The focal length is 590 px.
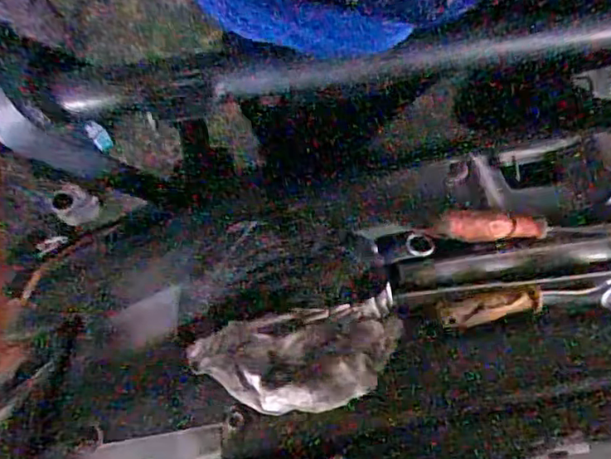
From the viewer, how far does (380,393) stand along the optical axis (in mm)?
477

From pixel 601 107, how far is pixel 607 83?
0.026 metres

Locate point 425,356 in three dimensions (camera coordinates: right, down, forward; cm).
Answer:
(10.0, 10.6, 48.9)

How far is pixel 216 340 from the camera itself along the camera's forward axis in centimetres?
50.5

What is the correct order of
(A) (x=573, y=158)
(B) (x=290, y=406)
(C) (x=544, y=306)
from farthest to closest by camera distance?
(A) (x=573, y=158) > (C) (x=544, y=306) > (B) (x=290, y=406)

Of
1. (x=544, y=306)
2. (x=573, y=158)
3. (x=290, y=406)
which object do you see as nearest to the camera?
(x=290, y=406)

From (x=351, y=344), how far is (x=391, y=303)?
0.053 meters

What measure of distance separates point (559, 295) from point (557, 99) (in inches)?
8.36

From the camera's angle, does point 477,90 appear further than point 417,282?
Yes

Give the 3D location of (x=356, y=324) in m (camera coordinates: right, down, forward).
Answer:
(0.044, 0.081, 0.505)

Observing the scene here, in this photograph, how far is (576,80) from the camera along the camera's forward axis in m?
0.598

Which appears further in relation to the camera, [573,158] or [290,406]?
[573,158]

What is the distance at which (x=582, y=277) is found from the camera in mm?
518

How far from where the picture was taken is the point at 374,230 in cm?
55.6

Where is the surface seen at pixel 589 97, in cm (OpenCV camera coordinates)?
(28.8, -13.3, 59.1)

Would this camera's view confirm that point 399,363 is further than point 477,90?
No

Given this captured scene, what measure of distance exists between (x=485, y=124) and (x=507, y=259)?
0.477 feet

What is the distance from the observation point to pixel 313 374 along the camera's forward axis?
18.07 inches

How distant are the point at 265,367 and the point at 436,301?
0.160 m

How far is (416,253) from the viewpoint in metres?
0.537

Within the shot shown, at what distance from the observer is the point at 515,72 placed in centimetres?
60.1

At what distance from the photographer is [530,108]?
0.591 m

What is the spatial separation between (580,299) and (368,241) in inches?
7.51
